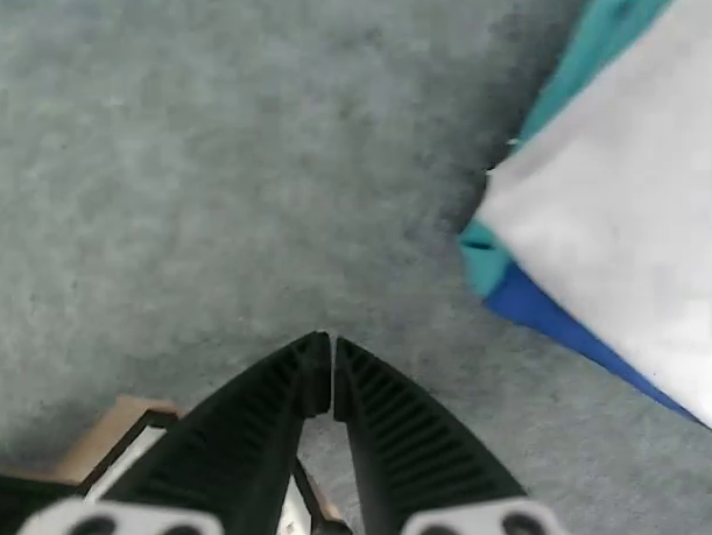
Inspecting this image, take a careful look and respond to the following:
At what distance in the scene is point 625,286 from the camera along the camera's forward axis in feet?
0.594

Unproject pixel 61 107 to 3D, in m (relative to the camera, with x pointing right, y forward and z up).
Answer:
(-0.117, 0.211, 0.063)

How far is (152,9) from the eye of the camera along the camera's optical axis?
0.201 metres

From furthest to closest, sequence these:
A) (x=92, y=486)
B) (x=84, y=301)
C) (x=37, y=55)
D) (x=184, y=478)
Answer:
(x=92, y=486), (x=84, y=301), (x=37, y=55), (x=184, y=478)

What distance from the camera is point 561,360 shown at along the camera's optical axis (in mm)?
255

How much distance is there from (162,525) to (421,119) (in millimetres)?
182

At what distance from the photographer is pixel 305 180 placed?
0.729 ft

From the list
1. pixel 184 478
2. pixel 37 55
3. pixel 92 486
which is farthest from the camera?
pixel 92 486

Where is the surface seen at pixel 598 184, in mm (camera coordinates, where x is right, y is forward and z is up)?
(79, 170, 27)

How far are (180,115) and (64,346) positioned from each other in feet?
0.389

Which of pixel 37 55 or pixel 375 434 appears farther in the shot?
pixel 37 55

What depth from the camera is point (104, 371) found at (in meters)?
0.247

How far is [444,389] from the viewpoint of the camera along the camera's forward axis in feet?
0.840

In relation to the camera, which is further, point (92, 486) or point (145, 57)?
point (92, 486)

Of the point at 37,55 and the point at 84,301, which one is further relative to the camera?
the point at 84,301

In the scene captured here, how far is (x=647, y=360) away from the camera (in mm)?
192

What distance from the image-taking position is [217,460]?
0.089 meters

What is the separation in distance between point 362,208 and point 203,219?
0.068 meters

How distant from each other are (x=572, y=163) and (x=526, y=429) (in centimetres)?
15.0

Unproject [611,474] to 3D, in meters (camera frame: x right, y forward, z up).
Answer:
(0.135, 0.277, -0.110)

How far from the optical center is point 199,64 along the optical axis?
0.680 feet

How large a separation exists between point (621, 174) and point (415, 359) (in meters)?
0.125

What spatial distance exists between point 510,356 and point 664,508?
0.135 meters
